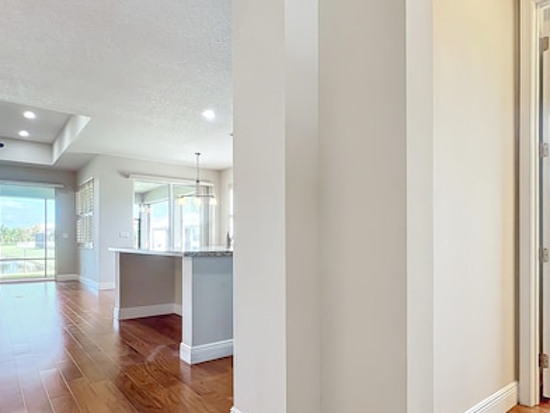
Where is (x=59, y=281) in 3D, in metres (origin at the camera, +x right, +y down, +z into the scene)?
(-5.09, 1.82, 8.65)

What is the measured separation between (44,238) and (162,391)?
8233 millimetres

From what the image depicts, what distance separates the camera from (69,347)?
333 cm

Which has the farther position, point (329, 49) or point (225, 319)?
point (225, 319)

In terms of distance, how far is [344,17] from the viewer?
164 centimetres

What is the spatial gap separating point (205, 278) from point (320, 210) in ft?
5.57

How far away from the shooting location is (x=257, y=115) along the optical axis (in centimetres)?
176

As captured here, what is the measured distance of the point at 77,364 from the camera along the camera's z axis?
2866 millimetres

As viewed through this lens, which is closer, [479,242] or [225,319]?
[479,242]

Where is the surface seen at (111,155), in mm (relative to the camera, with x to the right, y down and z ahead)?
(-3392, -1020, 7832)

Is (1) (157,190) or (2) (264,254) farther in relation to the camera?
(1) (157,190)

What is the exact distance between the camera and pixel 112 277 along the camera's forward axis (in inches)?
296

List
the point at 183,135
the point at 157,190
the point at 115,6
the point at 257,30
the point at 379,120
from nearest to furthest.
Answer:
the point at 379,120 < the point at 257,30 < the point at 115,6 < the point at 183,135 < the point at 157,190

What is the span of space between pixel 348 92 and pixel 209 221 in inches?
325

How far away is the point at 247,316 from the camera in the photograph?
174cm

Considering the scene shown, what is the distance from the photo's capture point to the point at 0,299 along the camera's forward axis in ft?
19.9

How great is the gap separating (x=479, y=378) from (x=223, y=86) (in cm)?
391

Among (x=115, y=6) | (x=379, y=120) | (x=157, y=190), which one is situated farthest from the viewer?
(x=157, y=190)

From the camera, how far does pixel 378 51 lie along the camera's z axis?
4.86 ft

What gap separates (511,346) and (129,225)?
7461mm

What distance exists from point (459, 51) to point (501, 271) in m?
1.22

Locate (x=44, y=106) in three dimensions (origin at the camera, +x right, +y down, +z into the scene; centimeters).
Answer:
(-313, -133, 520)

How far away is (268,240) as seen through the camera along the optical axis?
1634 millimetres
